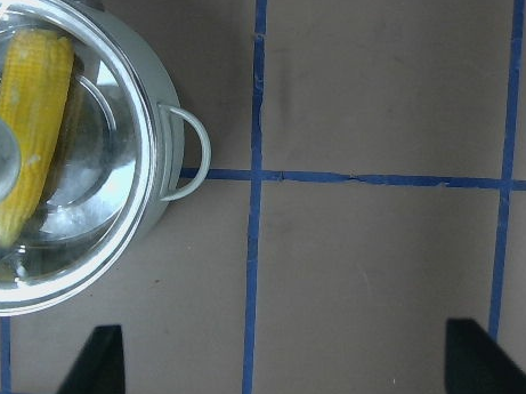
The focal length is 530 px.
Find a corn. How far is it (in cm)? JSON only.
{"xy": [38, 66], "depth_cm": 41.0}
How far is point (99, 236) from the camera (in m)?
0.40
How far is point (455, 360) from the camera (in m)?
0.14
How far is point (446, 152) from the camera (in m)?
0.50
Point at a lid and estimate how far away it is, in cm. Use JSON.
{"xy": [15, 144], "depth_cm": 35.2}
